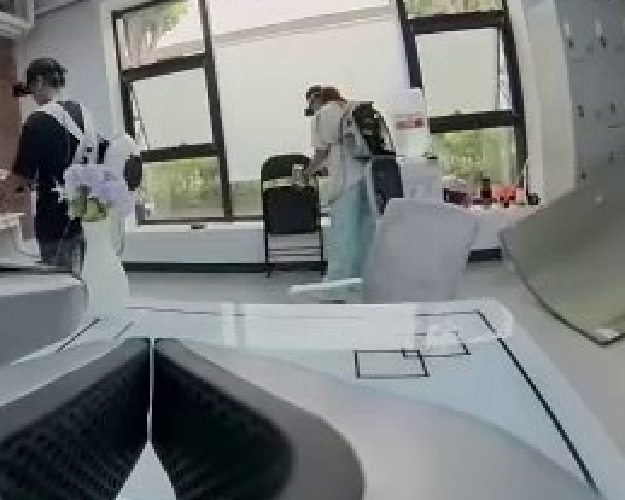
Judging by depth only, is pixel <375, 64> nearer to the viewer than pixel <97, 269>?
no
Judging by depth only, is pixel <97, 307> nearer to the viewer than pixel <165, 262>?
yes
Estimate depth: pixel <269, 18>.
2.80 m
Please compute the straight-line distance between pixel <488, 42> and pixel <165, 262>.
3.43 m
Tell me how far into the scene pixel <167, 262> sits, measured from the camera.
3.15 m
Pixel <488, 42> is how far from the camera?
2.95 m
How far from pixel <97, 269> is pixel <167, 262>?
2.67 m
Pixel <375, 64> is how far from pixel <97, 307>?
3.00 m
